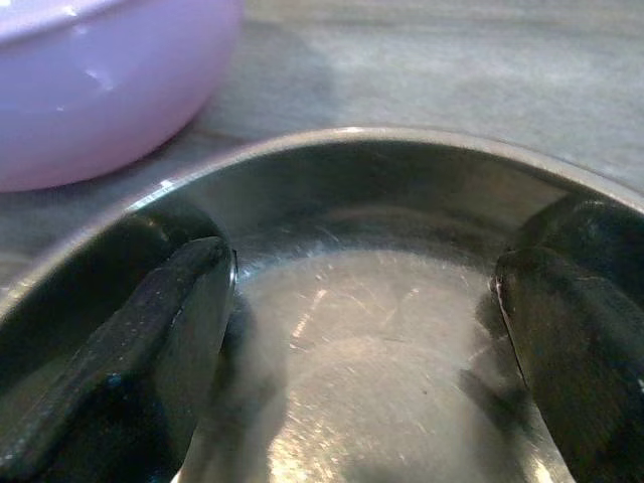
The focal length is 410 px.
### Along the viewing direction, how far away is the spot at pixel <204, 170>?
9 cm

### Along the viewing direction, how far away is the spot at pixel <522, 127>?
14 cm

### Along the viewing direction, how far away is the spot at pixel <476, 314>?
10 cm

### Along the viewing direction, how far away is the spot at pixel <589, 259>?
9 cm

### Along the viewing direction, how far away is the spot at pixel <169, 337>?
6 cm

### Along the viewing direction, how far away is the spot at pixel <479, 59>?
16 cm

